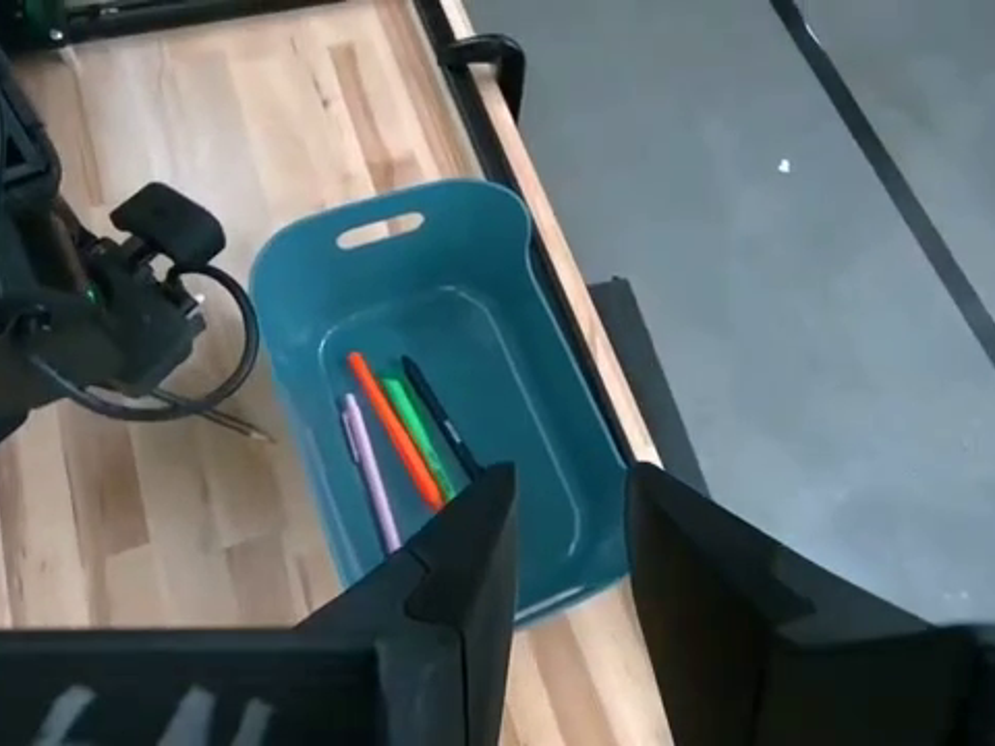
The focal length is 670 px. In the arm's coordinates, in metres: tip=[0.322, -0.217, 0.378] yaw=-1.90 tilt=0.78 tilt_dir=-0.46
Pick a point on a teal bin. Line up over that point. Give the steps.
Teal bin: pixel (504, 270)
Where the gripper would land: (460, 629)
Offset right in the picture ≈ 0.021 m
Offset up in the picture ≈ 0.248 m
Picture right, in the arm's axes = (cos(yaw), sin(yaw)) = (cos(-1.90), sin(-1.90)) = (-0.323, -0.946)
Picture up, in the arm's axes = (-sin(yaw), cos(yaw)) = (0.946, -0.323)
Move = offset right · picture right + offset up · picture up = 0.021 · (-0.323, -0.946) + 0.248 · (0.946, -0.323) = (0.228, -0.100) m
New position = tip + move = (0.322, -0.217) + (0.228, -0.100) = (0.550, -0.317) m
Distance to move = √(0.228² + (-0.100)²) = 0.249 m
Lined up to begin with (within 0.02 m)? 0.249 ≥ 0.02, so no
